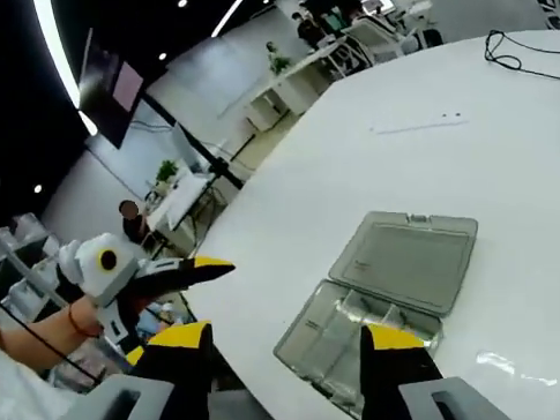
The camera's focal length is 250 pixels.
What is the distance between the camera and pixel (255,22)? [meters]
4.94 metres
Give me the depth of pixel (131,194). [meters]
4.33 metres
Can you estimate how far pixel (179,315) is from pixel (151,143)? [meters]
4.45 metres
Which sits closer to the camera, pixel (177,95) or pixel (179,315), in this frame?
pixel (179,315)
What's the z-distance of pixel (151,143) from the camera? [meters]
4.44 metres
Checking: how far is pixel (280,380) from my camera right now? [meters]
0.27 metres
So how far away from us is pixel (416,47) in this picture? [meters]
1.46 metres
